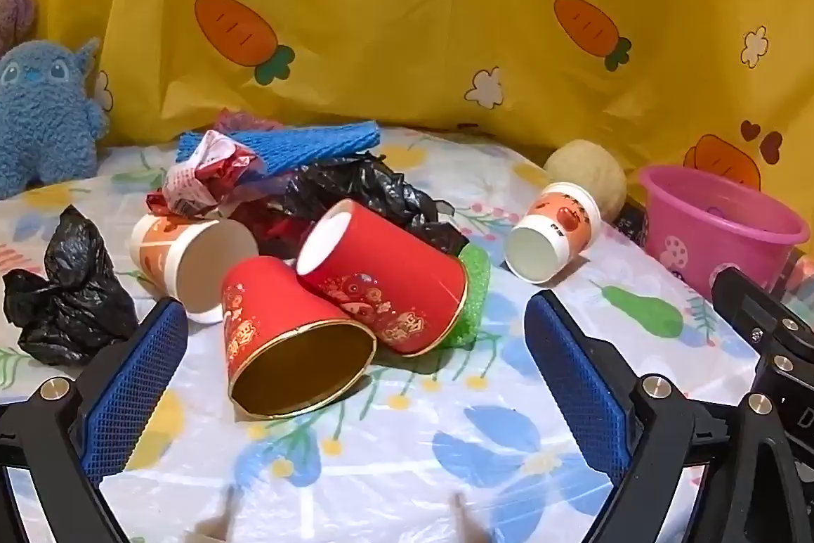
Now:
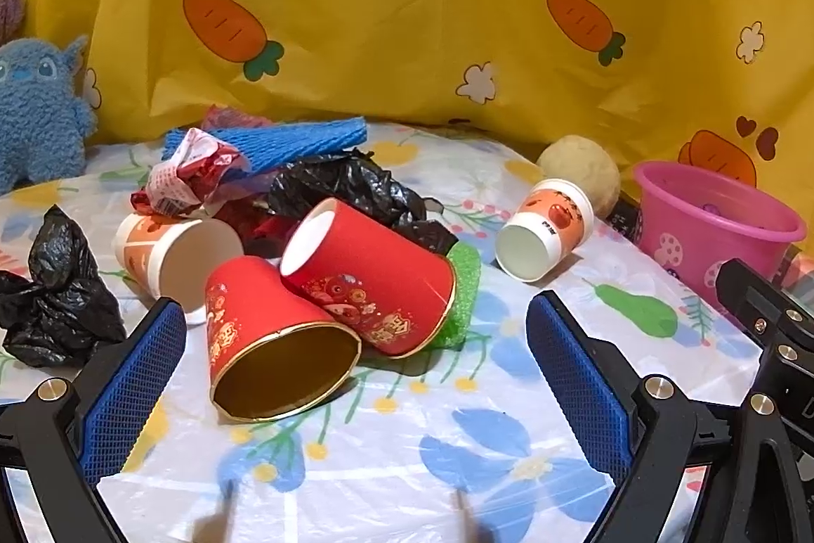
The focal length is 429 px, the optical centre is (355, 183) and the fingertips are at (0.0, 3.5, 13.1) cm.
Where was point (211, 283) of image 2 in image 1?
[228, 283]
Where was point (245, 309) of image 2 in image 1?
[262, 307]
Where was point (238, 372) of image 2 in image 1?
[255, 369]
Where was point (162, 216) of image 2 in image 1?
[179, 216]
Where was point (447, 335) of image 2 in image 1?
[458, 334]
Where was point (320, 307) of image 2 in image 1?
[336, 306]
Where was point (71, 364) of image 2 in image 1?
[85, 362]
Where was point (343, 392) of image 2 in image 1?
[357, 389]
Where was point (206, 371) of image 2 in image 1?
[224, 368]
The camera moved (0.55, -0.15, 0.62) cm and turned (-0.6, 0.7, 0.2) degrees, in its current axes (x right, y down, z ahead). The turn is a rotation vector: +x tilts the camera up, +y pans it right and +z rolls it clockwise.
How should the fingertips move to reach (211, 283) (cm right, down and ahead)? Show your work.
Match in image 1: (228, 283)
Lens distortion: too large to triangulate
Depth ≈ 24.0 cm
Right of the camera ≈ -8.6 cm
Down from the camera ≈ 6.0 cm
Offset = (right, down, depth) - fingertips = (-8.6, 6.0, 24.0) - (0.0, 3.5, 13.1) = (-8.6, 2.5, 10.9) cm
Would the fingertips close on that exact spot? no
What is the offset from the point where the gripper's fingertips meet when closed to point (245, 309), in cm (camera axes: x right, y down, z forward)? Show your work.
Match in image 1: (262, 307)
Lens distortion: too large to triangulate
Depth ≈ 20.5 cm
Right of the camera ≈ -5.6 cm
Down from the camera ≈ 6.3 cm
Offset = (right, down, depth) - fingertips = (-5.6, 6.3, 20.5) - (0.0, 3.5, 13.1) = (-5.6, 2.8, 7.4) cm
Would the fingertips close on that exact spot? no
